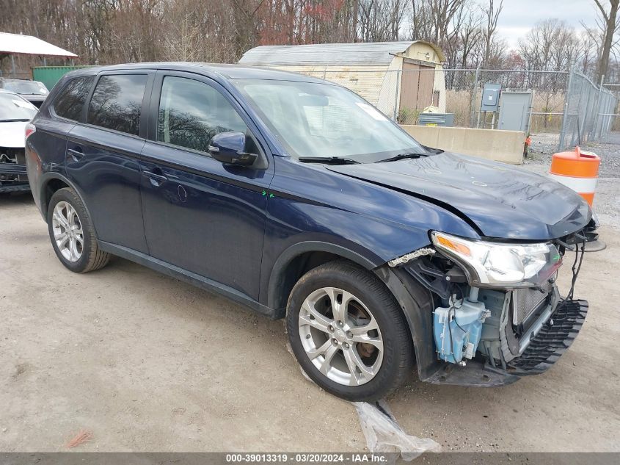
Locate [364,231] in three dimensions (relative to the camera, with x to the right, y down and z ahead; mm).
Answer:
(290, -4, 2654)

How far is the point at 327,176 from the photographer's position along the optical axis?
2.89 meters

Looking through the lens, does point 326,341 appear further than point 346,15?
No

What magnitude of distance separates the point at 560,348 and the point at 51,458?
2819mm

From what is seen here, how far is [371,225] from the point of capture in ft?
8.69

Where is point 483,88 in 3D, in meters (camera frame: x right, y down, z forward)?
(5.58, -4.61, 15.95)

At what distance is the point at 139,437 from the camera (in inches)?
104

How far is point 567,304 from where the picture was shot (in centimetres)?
345

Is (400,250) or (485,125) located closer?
(400,250)

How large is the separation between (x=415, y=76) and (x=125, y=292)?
20.5m

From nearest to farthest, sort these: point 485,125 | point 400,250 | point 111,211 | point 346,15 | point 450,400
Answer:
point 400,250 → point 450,400 → point 111,211 → point 485,125 → point 346,15

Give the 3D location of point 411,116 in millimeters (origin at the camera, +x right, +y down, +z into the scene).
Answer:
(3839, -4364, 18719)

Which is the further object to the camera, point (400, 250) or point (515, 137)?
point (515, 137)

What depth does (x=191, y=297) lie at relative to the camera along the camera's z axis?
4359 mm

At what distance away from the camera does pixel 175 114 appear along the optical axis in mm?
3689

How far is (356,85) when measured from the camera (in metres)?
20.1

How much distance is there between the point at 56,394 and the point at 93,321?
0.99m

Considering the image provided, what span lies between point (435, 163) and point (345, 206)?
1068 millimetres

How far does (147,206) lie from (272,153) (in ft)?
4.15

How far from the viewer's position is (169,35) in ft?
75.4

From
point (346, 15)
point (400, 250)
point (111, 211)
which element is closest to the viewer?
point (400, 250)

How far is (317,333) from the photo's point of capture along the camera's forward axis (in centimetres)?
310

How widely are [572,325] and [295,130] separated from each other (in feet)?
7.18
